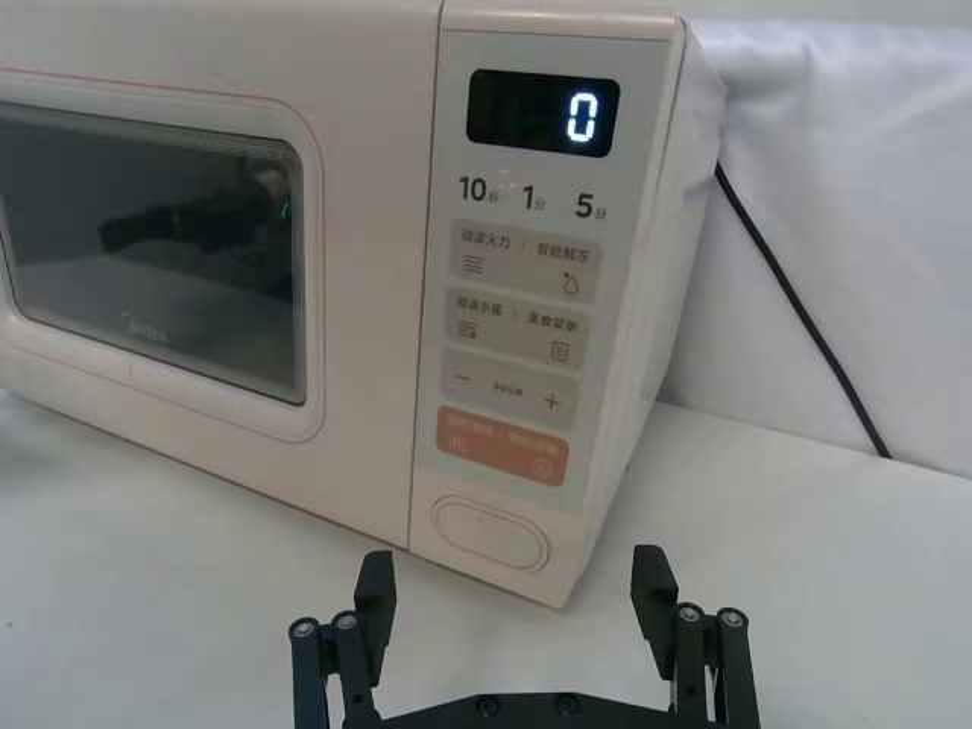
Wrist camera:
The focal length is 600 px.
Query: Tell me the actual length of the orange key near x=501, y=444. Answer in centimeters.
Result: Around 5.8 cm
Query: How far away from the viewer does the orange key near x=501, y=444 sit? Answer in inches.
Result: Around 9.8 in
